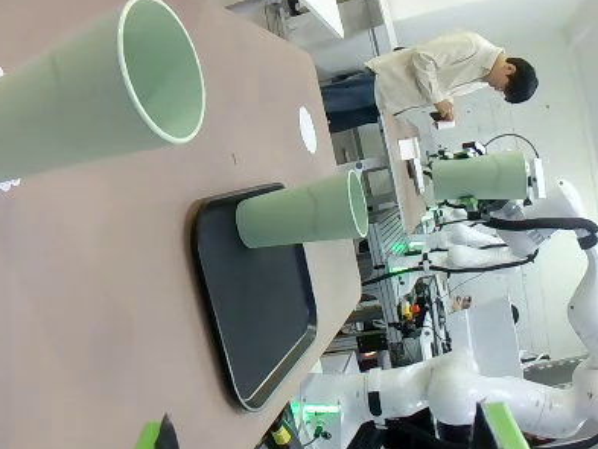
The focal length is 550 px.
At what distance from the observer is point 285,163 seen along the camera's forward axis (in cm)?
94.5

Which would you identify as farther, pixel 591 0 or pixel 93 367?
pixel 591 0

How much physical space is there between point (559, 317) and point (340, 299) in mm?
4377

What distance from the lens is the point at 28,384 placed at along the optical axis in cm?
34.8

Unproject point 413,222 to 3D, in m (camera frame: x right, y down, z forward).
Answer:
(0.580, -0.008, 2.775)

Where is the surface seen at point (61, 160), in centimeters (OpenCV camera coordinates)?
(-14.5, -3.9, 31.5)

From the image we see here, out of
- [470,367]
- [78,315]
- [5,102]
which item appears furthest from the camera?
[470,367]

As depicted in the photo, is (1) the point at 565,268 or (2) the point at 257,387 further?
(1) the point at 565,268

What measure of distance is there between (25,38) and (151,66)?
152mm

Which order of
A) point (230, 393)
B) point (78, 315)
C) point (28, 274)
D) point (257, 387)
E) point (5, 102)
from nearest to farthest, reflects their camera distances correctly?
point (5, 102) → point (28, 274) → point (78, 315) → point (230, 393) → point (257, 387)

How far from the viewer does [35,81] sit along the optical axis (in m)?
0.283

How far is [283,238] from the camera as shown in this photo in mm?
701

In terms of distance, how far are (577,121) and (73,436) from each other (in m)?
5.301

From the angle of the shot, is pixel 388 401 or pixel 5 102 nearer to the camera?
pixel 5 102

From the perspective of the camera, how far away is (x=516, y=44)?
15.543 ft

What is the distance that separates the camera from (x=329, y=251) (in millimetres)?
1100

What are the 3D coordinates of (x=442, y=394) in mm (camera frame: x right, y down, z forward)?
(285, 343, 1049)

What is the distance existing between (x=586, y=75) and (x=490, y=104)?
0.976 meters

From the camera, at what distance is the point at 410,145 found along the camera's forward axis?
2894 millimetres

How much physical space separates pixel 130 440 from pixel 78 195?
0.213 metres

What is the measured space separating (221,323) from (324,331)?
0.388 m

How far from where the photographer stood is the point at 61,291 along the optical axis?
15.84 inches

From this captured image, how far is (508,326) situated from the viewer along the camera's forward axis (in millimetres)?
2631
